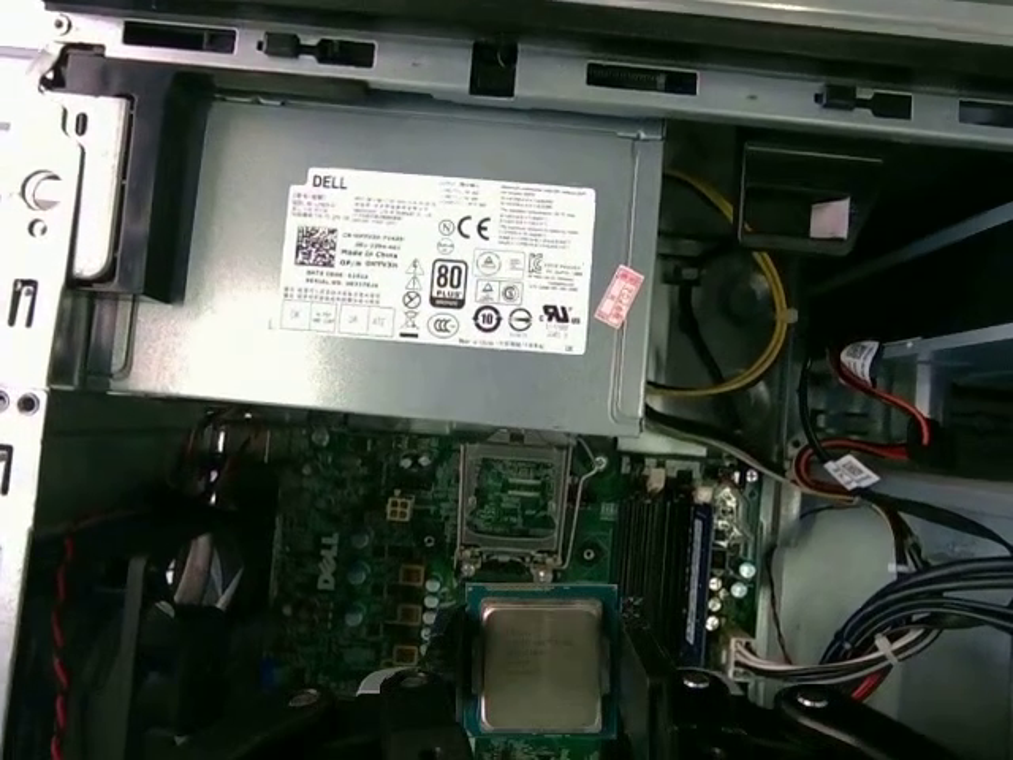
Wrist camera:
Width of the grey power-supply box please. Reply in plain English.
A grasp on the grey power-supply box requires a jaw opening of about 0.079 metres.
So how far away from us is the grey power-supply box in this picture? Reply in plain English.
The z-distance from the camera to the grey power-supply box is 0.157 metres.
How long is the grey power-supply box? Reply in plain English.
In the real world, the longest dimension of the grey power-supply box is about 0.116 metres.
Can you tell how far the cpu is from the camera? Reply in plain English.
The camera depth at the cpu is 0.151 metres.
